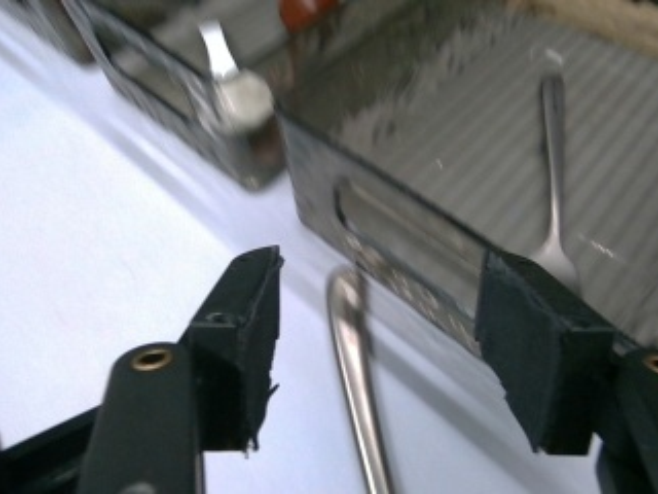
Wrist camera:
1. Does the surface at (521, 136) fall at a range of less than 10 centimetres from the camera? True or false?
False
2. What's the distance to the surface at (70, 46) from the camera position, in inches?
About 12.1 inches
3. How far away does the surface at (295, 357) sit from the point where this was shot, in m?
About 0.198 metres
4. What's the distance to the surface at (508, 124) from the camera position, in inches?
About 10.3 inches
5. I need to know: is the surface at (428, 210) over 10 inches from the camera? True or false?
False
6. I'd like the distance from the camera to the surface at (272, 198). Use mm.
About 244 millimetres
